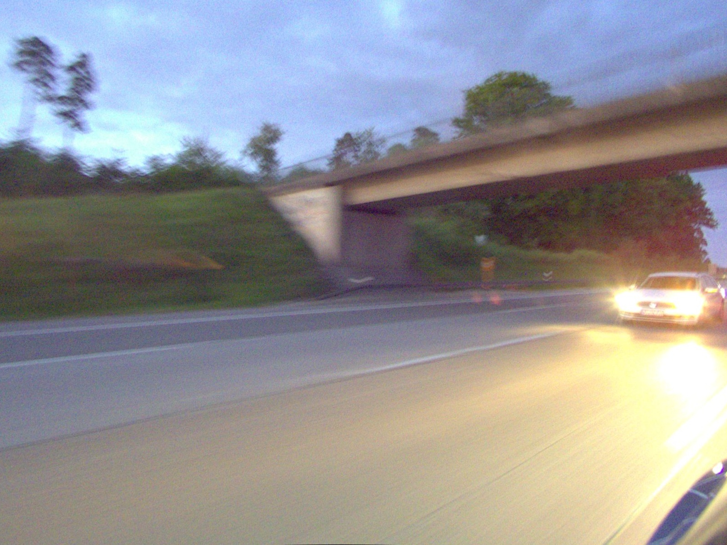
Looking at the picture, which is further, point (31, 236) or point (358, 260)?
point (358, 260)

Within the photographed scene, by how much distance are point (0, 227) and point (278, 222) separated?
12.3m

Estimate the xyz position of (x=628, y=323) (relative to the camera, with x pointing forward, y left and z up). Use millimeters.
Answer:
(13052, -7391, -1354)

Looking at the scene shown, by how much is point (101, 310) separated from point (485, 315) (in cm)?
1269

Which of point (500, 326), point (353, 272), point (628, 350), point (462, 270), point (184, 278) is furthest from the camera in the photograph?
point (462, 270)

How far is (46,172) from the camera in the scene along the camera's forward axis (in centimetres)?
3982

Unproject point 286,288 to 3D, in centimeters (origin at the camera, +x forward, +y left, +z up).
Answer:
(2002, 346, -70)

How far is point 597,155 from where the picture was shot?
15423 mm

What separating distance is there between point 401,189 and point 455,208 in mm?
35658

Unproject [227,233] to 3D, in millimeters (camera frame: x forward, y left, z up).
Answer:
(22579, 6925, 1918)

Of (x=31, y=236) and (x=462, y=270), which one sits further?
(x=462, y=270)

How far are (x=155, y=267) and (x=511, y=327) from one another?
1428cm

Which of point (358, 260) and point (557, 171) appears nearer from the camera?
point (557, 171)

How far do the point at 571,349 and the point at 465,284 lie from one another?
18935 millimetres

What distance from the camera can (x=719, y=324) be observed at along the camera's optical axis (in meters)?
13.1

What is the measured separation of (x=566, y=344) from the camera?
9076 mm

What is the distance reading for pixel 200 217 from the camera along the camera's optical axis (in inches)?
901

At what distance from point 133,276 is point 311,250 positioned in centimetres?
900

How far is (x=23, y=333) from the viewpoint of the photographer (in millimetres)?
9772

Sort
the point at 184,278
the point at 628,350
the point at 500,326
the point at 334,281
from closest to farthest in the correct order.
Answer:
1. the point at 628,350
2. the point at 500,326
3. the point at 184,278
4. the point at 334,281

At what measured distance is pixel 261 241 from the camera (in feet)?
74.3

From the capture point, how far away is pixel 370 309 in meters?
16.9

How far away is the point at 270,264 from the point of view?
70.3 feet
